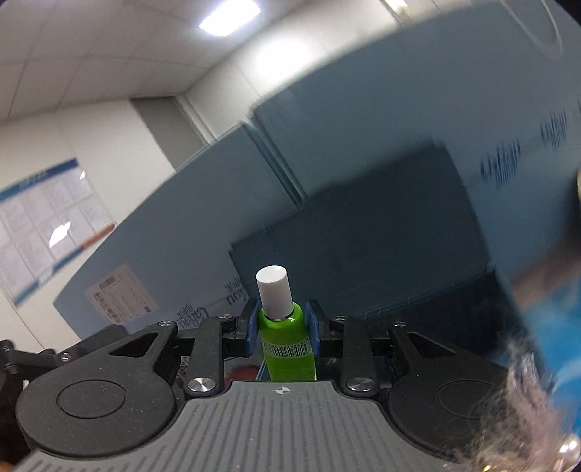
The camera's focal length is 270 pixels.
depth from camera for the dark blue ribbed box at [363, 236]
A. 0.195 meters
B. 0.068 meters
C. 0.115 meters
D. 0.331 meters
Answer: A.
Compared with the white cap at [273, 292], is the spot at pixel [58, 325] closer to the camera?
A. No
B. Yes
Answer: A.
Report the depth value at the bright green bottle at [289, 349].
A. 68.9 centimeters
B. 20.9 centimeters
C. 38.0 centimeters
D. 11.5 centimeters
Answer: D.
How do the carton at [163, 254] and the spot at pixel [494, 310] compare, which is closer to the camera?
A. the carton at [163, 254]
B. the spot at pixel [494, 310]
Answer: B.
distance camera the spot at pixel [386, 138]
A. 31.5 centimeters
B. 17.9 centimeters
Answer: B.
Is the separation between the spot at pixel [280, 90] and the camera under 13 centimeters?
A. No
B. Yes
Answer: A.
